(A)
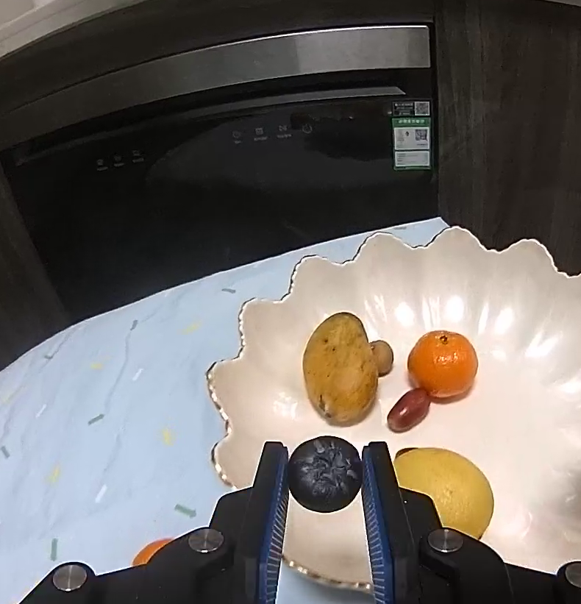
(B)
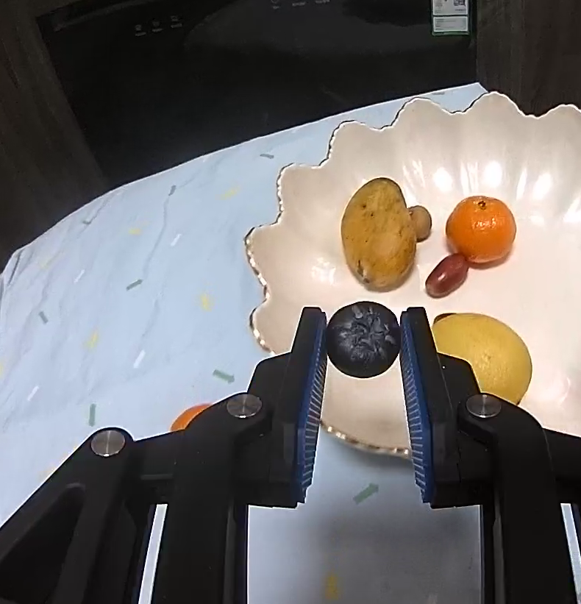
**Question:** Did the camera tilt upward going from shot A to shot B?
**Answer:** No

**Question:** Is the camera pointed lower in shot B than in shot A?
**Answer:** Yes

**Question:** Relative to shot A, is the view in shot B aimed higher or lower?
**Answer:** Lower

